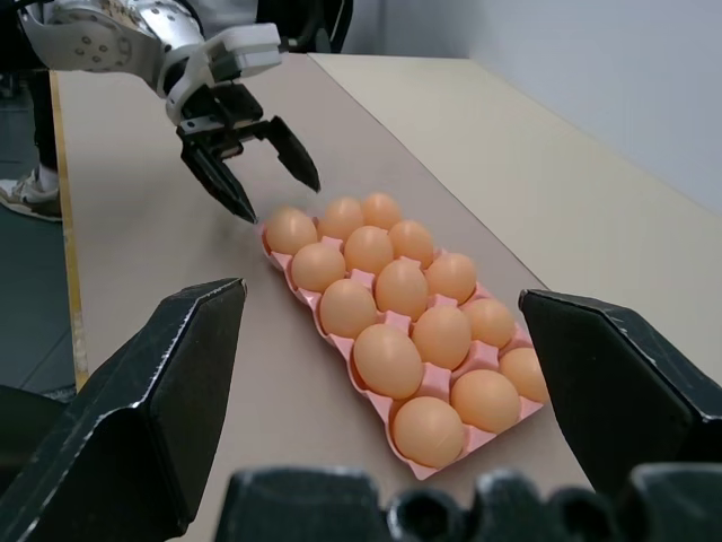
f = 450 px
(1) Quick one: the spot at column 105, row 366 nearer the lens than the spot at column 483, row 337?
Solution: yep
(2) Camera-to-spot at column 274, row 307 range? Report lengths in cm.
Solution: 34.3
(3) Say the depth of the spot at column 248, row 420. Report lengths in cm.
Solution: 26.8
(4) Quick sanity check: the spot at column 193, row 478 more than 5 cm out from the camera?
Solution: yep
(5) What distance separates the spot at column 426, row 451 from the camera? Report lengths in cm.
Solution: 23.8
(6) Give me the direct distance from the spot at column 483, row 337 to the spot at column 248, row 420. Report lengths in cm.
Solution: 16.3
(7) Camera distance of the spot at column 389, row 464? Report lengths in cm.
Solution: 26.4
